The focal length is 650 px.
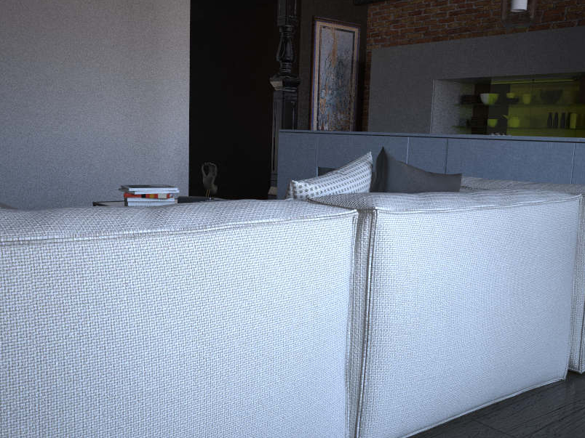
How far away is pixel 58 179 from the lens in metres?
6.24

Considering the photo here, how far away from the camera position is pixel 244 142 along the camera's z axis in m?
8.88

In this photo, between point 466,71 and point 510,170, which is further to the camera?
point 466,71

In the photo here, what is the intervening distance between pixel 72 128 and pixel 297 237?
5.38 m

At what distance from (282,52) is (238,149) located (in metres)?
3.75

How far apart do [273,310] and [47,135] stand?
212 inches

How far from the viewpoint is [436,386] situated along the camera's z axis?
1.73 metres

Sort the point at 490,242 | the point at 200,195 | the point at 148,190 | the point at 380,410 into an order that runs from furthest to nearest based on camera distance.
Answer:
1. the point at 200,195
2. the point at 148,190
3. the point at 490,242
4. the point at 380,410

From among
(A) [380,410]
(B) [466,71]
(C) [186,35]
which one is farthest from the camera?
(C) [186,35]

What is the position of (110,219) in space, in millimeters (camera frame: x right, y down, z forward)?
(-339, 2, 1204)

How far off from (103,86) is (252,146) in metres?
2.70

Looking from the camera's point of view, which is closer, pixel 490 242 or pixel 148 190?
pixel 490 242

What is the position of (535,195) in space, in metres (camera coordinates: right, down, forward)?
(0.78, -0.07, 2.07)

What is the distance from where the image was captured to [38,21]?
5952 mm

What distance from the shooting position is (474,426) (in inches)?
72.6

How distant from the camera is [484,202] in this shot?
189cm

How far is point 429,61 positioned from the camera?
22.4 ft

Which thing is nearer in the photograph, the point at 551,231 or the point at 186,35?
the point at 551,231

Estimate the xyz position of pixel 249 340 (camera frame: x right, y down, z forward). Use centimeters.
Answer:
(-9, 25, 131)

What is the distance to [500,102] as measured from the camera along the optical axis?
21.5 feet

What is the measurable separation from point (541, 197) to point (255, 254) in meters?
1.16

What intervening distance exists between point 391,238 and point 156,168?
557cm

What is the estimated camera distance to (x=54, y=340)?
1.07 m
